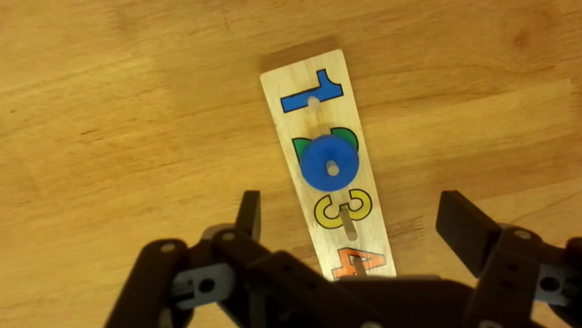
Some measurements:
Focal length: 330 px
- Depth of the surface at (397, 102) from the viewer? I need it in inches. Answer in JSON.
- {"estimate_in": 8.5}
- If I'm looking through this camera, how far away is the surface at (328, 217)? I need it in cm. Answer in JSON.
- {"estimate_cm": 22.7}
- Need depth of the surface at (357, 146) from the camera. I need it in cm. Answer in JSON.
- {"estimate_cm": 21.4}
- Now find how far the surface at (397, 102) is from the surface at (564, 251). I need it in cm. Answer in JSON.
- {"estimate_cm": 12.6}
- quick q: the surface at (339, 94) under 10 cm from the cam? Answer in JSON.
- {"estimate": false}
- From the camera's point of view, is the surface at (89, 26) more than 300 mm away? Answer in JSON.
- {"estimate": false}
